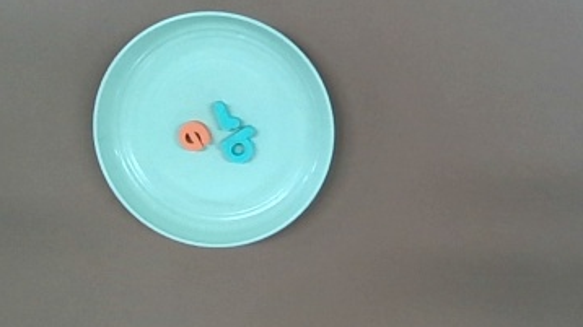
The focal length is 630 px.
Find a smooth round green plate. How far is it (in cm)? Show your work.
Location: (191, 61)
Edges: (93, 129), (333, 129)
Span in pixels = 333 - 93 = 240 px
Physical span: about 19.8 cm
Depth = focal length * physical span / span in pixels = 630 * 19.8 / 240 = 52.0 cm
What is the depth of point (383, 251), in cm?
56.5
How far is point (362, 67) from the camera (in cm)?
52.9
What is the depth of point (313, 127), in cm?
52.7
